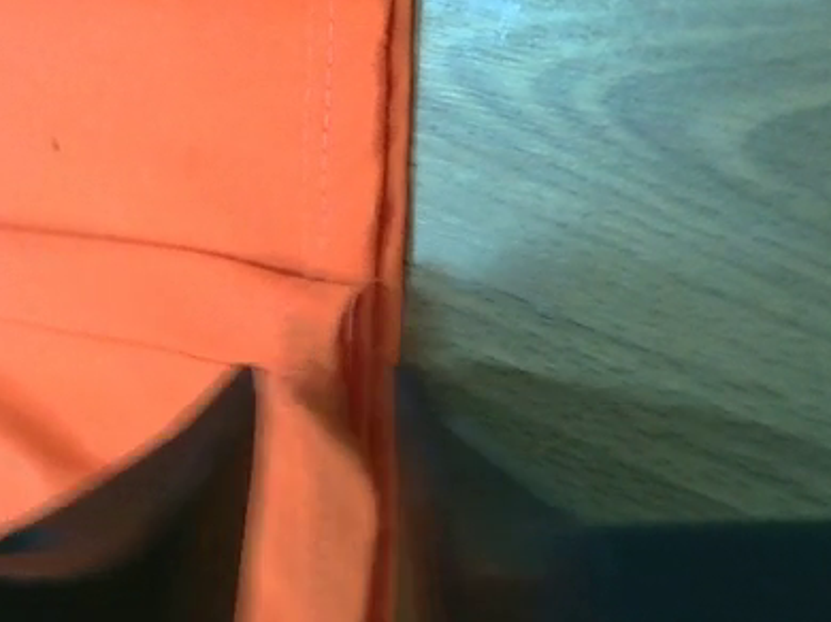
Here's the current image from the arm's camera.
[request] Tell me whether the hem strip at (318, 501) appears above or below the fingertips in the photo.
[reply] Below
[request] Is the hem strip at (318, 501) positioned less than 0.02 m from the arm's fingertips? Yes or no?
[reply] No
